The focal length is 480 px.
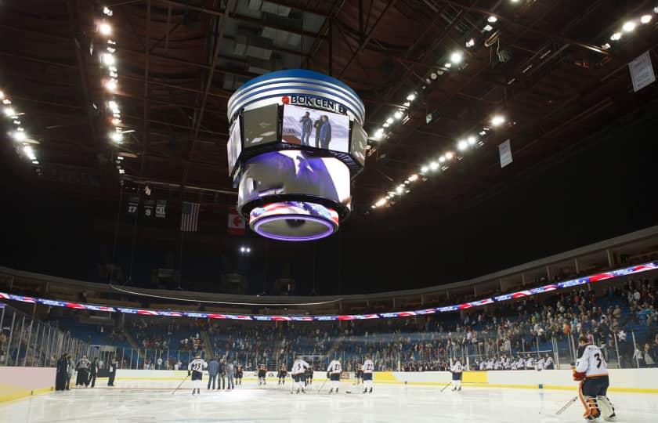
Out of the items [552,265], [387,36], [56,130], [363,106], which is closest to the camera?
[363,106]

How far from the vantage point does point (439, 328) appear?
31.3 m

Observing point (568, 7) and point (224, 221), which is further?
point (224, 221)

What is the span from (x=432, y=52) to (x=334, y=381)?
13.6m

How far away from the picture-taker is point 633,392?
15.5 meters

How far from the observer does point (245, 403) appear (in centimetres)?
1261

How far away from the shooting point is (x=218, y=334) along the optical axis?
116 feet

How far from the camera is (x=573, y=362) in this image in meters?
18.6

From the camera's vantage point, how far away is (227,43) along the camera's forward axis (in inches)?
623

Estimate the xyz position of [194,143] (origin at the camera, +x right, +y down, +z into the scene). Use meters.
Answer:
(-5.99, -3.02, 21.30)

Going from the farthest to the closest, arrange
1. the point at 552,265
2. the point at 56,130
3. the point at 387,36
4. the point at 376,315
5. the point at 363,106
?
1. the point at 376,315
2. the point at 552,265
3. the point at 56,130
4. the point at 387,36
5. the point at 363,106

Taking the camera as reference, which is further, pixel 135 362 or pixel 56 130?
pixel 135 362

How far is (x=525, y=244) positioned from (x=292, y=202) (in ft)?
66.3

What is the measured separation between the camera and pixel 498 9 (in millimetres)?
13438

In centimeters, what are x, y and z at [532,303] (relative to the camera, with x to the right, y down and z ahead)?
(1135, 514, 2667)

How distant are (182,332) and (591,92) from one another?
97.7 ft

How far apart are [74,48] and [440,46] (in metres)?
12.2

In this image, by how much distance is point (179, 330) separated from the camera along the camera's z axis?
3509cm

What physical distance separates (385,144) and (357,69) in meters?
4.68

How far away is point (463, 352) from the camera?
25.9 meters

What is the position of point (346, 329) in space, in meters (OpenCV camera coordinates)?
(1.36, 9.12, 36.97)

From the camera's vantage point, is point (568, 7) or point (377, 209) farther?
point (377, 209)

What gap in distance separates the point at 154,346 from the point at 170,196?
10320mm
